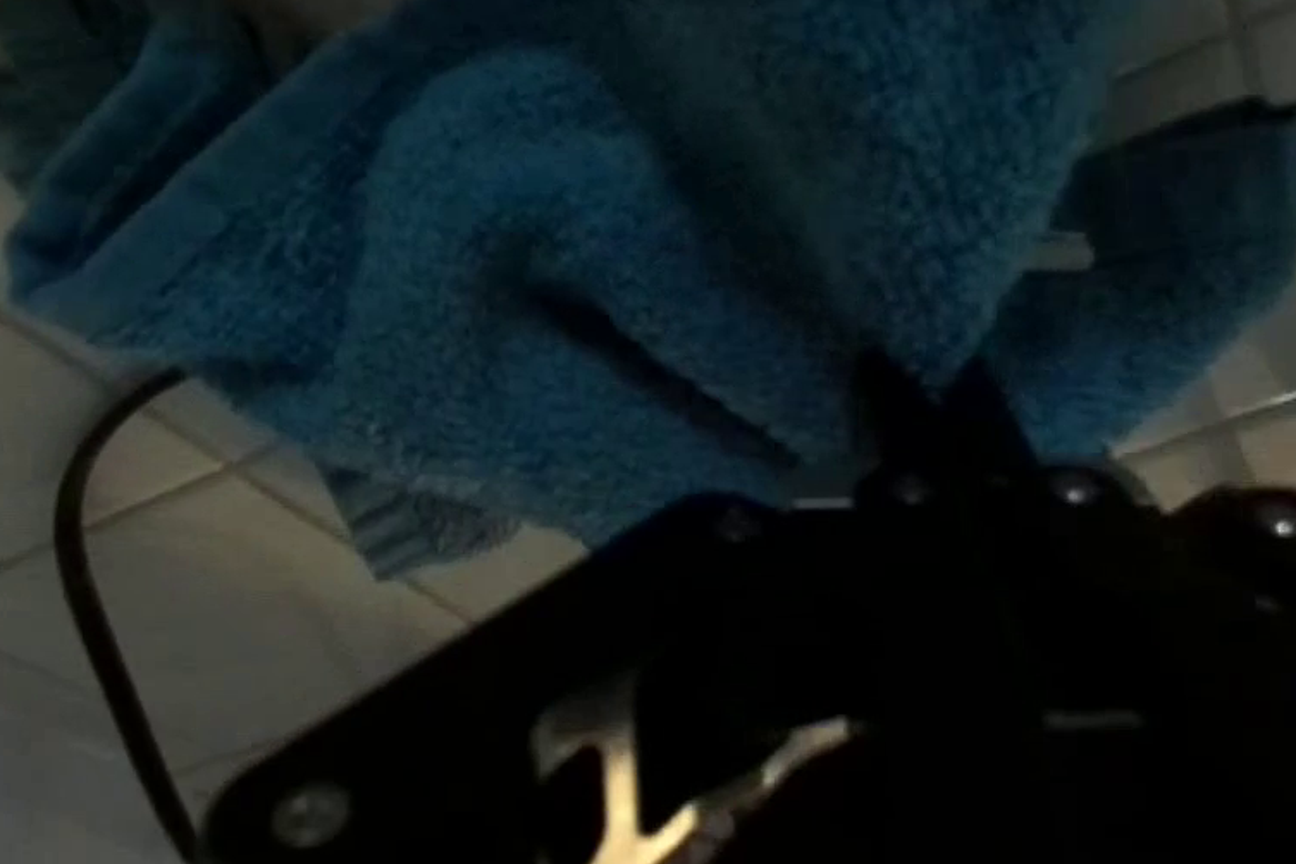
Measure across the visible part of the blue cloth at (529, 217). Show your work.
Physical size ≈ 14.0 cm
Edge pixels: (48, 320), (1104, 95)
Size in pixels = √((1104 - 48)² + (320 - 95)²) = 1080 px
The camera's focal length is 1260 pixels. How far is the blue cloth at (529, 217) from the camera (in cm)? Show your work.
Distance from the camera = focal length × physical size / size in pixels = 1260 × 14.0 / 1080 = 16.3 cm
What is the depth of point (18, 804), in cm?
34.6
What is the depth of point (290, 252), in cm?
17.7
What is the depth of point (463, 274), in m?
0.175
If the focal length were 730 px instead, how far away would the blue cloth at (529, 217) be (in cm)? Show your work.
Distance from the camera = focal length × physical size / size in pixels = 730 × 14.0 / 1080 = 9.5 cm
